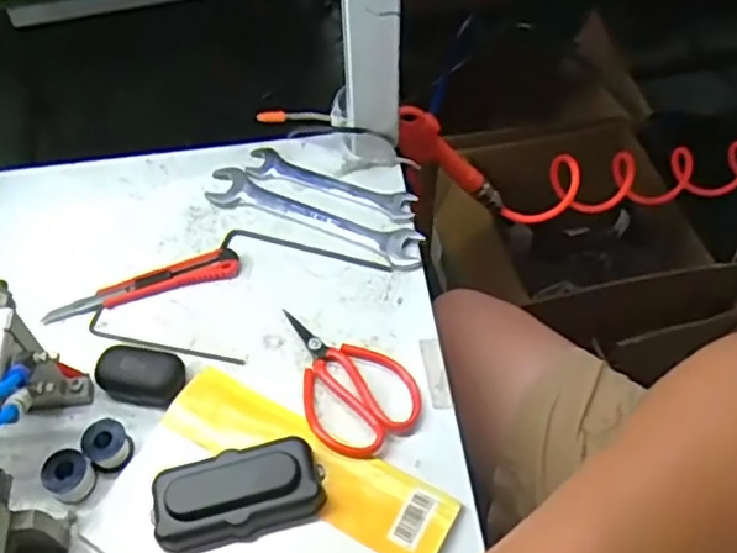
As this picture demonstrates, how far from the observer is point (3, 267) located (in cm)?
58.8

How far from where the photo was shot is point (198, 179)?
25.41 inches

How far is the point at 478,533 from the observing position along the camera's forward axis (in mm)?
469

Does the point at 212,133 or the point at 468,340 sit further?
the point at 212,133

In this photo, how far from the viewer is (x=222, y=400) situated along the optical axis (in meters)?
0.52

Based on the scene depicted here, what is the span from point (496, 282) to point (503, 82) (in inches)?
17.74

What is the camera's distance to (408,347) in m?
0.54

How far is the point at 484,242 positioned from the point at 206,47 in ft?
1.91

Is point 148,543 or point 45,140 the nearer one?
point 148,543

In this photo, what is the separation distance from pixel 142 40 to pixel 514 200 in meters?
0.72

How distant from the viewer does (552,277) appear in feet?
4.19

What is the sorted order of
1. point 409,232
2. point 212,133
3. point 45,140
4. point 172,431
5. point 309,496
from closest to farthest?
point 309,496 < point 172,431 < point 409,232 < point 212,133 < point 45,140

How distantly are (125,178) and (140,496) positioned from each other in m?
0.29

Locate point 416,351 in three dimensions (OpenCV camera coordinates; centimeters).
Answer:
(3.5, 5.5, 54.2)

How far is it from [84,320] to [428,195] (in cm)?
75.4

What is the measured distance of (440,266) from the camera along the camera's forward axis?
1.22m

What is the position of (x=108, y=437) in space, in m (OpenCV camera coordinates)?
(-0.176, 0.109, 0.489)

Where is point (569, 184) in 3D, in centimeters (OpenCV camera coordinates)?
(23.2, -10.6, 86.8)

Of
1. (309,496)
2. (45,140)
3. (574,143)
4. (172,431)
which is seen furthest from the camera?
(45,140)

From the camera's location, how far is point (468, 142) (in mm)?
1145

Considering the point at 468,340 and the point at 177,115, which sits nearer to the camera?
the point at 468,340

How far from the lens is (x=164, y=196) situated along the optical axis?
2.090ft

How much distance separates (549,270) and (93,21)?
946 millimetres
